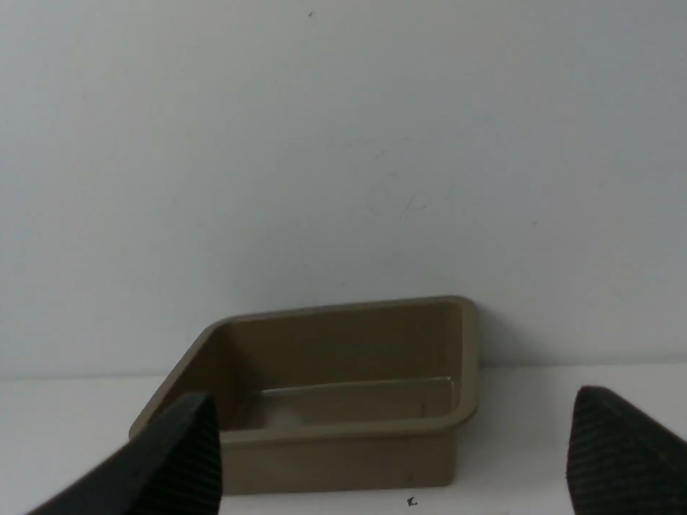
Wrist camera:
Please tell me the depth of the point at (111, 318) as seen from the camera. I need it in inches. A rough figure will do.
33 inches
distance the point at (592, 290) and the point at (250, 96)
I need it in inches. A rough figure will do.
16 inches
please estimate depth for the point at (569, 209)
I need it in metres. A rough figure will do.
0.63 metres
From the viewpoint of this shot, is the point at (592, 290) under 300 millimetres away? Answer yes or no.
no
